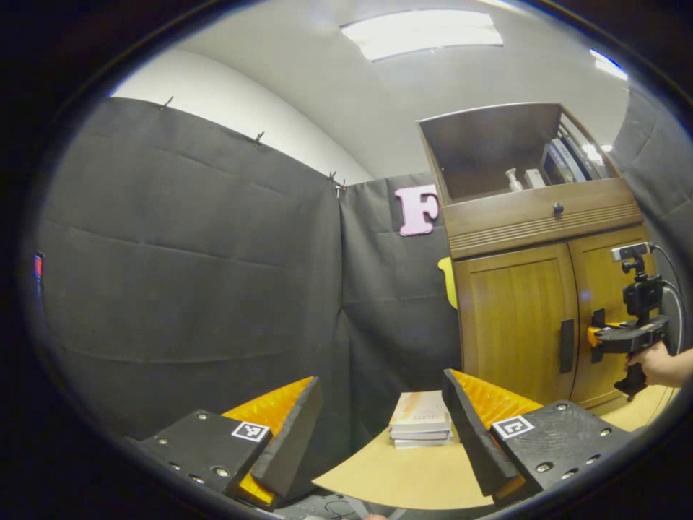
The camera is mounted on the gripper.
Depth to the spot at (423, 176), please. Roughly is fine. Answer: 849 mm.
Depth to the spot at (232, 336), please. Roughly is fine. Answer: 582 mm.
Depth to the spot at (509, 157), please. Roughly is fine. Answer: 513 mm.
Depth to the spot at (421, 321), please. Roughly is fine. Answer: 775 mm.
